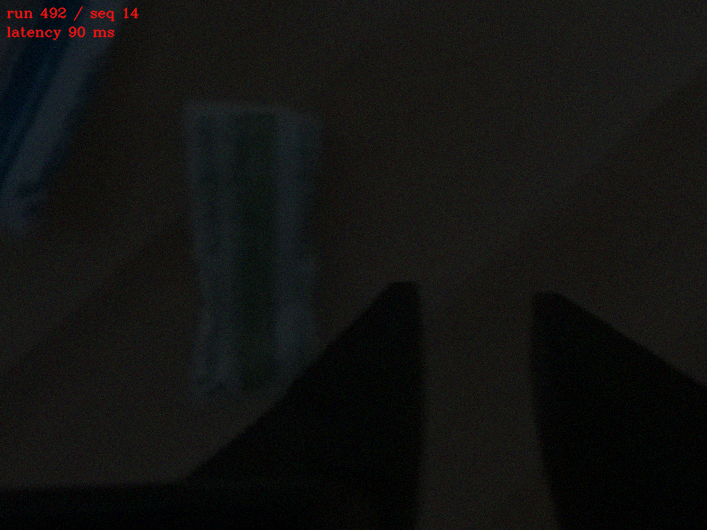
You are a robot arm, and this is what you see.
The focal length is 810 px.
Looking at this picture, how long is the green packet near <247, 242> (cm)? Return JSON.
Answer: {"value_cm": 5.4}
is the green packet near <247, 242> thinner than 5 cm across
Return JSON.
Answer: {"value": true}
